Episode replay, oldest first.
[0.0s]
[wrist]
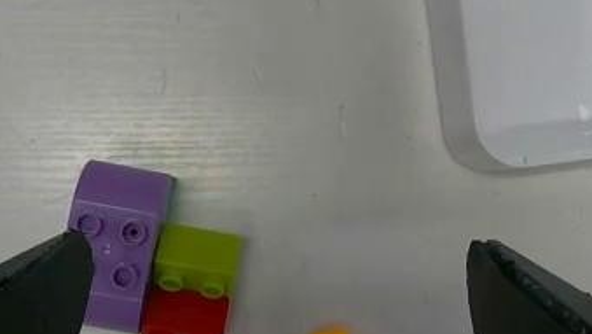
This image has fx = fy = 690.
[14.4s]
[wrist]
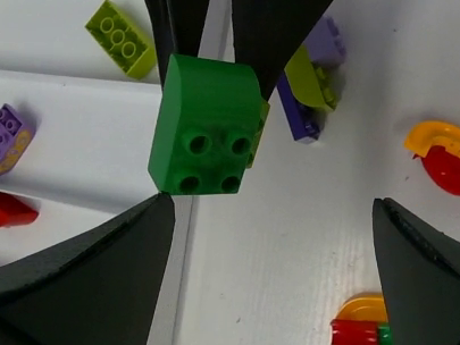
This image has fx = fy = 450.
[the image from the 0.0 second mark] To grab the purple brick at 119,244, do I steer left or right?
left

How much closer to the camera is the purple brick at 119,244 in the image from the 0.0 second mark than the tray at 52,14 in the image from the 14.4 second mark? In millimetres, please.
168

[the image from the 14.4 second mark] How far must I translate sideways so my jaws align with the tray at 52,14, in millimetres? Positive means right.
-221

